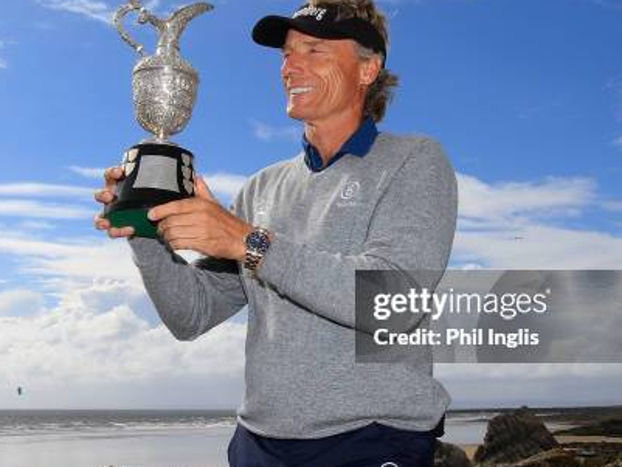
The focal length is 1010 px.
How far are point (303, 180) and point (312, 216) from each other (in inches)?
7.2

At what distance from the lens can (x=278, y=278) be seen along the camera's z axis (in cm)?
250

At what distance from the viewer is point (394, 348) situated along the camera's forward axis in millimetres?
2712

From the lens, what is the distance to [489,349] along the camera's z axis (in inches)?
183

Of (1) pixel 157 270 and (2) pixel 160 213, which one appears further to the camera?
(1) pixel 157 270

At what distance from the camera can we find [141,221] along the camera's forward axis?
304 centimetres

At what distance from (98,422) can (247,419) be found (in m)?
44.2

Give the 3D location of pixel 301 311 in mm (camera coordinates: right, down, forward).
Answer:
(-26, 216, 2819)

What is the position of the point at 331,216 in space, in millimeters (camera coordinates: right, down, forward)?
(57, -49, 2879)

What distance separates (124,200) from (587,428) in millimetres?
16796

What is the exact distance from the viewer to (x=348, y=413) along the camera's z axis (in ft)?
8.79

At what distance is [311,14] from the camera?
303cm

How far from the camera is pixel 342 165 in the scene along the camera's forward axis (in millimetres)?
3002

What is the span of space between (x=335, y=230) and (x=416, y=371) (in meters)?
0.45

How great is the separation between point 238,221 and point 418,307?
0.52 m

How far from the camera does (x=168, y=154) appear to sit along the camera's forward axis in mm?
3103

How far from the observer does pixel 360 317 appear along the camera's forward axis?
2.53 metres

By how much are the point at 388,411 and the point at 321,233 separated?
1.75 feet

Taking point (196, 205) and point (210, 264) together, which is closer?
point (196, 205)

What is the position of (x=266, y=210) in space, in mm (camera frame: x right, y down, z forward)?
(-141, -73, 3152)
